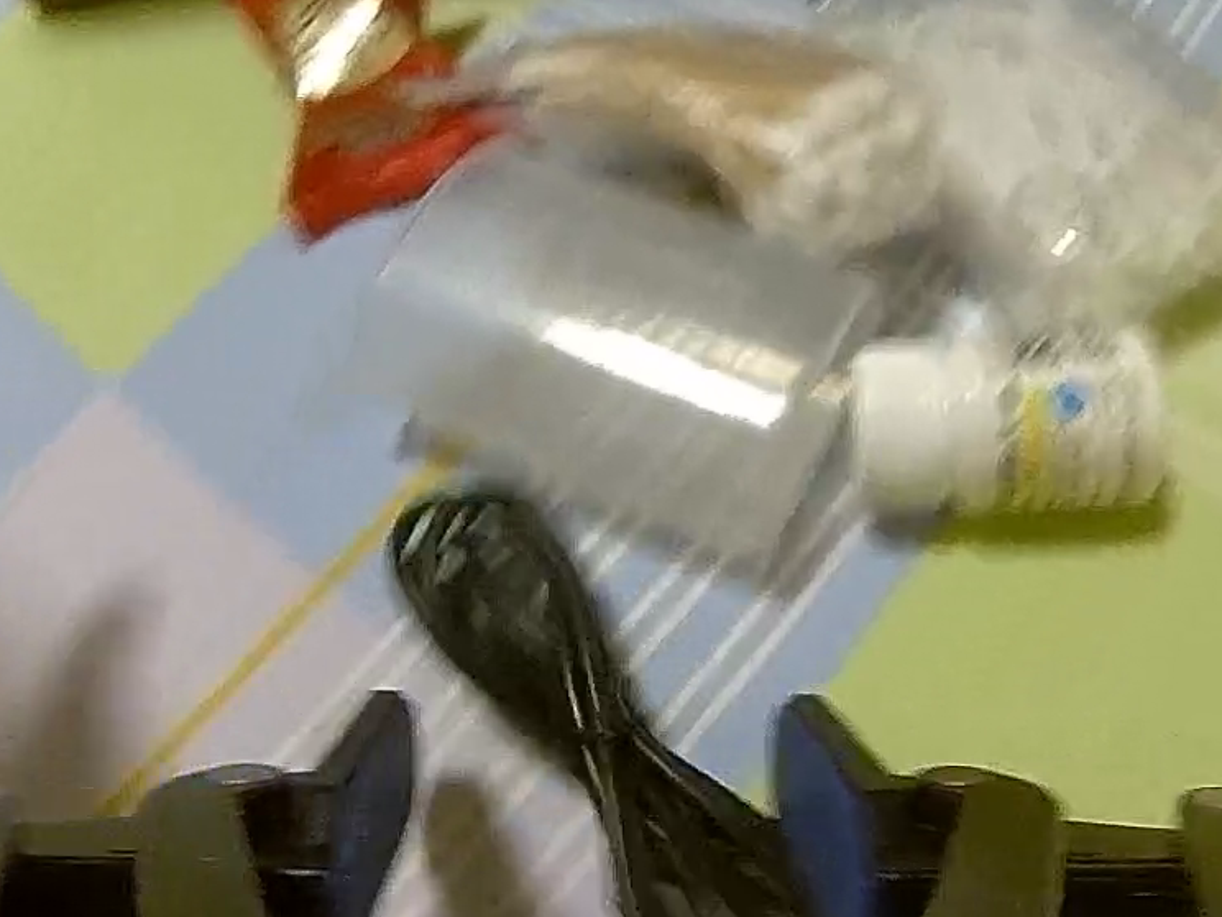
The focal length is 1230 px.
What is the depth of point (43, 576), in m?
0.21
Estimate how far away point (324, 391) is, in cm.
22.6
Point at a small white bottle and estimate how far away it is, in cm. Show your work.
Position in the image: (971, 428)
Opposite edges: (1005, 349), (1012, 510)
Size in pixels = √((1012 - 1005)² + (510 - 349)²) = 161 px
Actual size ≈ 2.4 cm
Depth = focal length · actual size / size in pixels = 1230 · 2.4 / 161 = 18.3 cm
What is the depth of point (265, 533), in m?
0.21
